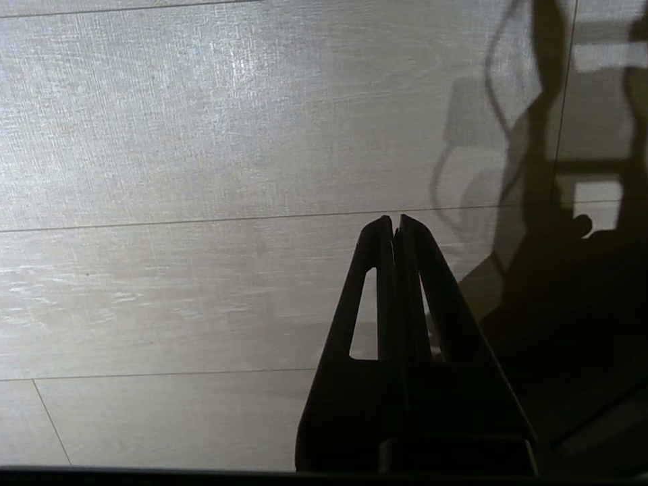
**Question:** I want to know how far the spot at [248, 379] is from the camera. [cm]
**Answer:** 55.0 cm

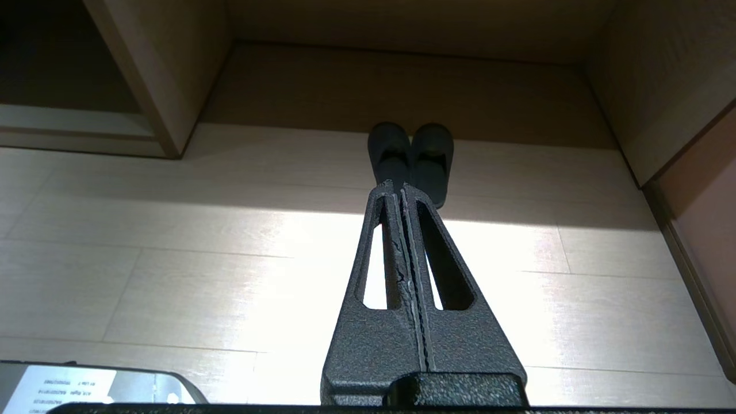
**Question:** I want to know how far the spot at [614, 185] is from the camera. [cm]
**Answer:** 94.3 cm

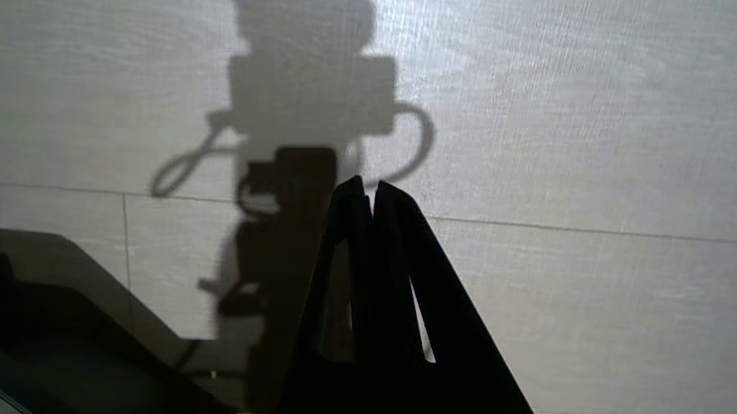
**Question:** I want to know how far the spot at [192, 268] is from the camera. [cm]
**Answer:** 46.7 cm

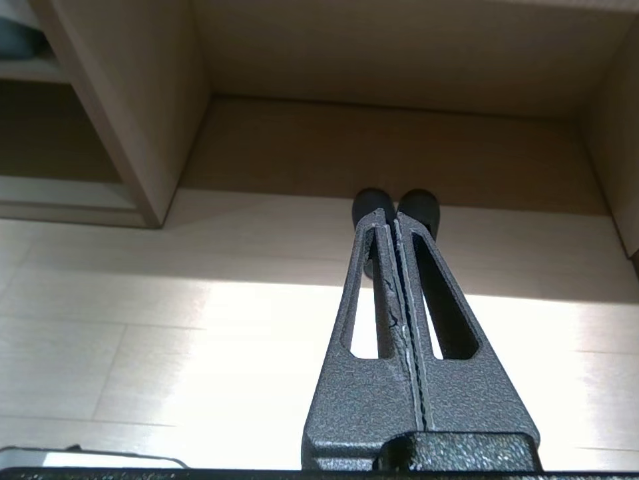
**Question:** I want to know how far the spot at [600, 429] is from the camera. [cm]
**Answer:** 79.0 cm

